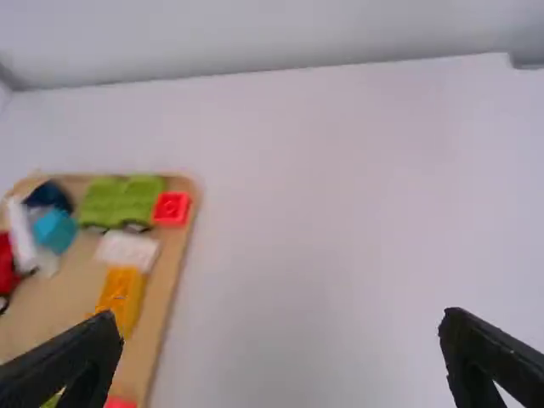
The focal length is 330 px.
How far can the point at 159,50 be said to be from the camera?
0.463 m

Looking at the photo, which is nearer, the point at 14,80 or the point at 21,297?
the point at 21,297

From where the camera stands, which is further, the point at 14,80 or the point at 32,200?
the point at 14,80

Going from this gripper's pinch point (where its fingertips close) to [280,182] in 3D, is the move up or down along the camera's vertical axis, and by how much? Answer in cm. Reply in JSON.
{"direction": "up", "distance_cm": 6.1}

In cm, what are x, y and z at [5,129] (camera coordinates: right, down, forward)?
(-41.7, -11.8, 50.0)

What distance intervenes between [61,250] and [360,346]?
1.083 ft

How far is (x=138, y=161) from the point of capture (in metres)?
0.411

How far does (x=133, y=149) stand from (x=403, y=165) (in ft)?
1.069

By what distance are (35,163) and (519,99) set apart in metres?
0.597

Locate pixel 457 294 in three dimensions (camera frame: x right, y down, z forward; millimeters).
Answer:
(146, 72, 270)

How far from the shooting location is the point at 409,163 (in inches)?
13.11

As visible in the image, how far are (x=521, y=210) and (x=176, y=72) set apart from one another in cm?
46.4

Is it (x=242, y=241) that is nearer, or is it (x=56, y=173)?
(x=242, y=241)

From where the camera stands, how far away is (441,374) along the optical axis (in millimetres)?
248

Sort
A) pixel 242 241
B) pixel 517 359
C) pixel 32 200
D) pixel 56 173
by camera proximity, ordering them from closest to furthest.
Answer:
pixel 517 359, pixel 242 241, pixel 32 200, pixel 56 173

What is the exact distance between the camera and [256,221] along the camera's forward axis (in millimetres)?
339

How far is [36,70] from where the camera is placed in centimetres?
52.3

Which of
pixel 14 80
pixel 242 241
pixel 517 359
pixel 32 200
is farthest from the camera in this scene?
pixel 14 80

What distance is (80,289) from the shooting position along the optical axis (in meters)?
0.343

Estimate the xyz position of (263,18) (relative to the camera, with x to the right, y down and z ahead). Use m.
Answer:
(-0.019, -0.229, 0.400)

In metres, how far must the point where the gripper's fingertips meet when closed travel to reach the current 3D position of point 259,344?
0.208

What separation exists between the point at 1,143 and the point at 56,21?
0.198 meters

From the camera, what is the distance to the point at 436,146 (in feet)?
1.100

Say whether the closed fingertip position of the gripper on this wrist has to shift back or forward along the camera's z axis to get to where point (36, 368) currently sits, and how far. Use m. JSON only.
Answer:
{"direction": "back", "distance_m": 0.031}

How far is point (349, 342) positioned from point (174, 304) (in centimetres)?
16.5

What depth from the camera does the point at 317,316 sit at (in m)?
0.285

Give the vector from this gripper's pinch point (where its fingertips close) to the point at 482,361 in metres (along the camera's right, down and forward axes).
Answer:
(0.046, 0.001, -0.019)
